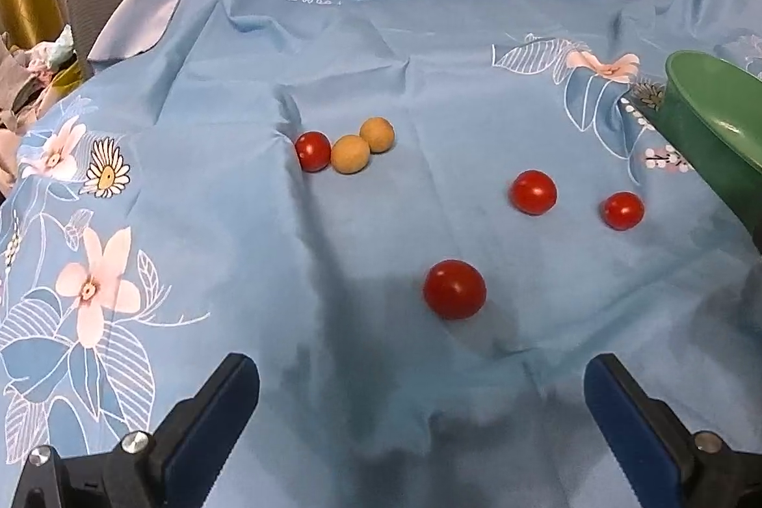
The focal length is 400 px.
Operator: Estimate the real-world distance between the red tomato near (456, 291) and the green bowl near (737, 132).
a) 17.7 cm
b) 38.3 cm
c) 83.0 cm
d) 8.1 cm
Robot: b)
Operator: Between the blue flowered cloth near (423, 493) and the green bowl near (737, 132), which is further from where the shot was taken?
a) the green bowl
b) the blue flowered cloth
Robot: a)
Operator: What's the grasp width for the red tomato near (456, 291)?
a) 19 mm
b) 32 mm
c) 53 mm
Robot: b)
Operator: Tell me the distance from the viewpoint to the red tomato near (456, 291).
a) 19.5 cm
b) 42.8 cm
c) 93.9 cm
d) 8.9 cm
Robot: a)
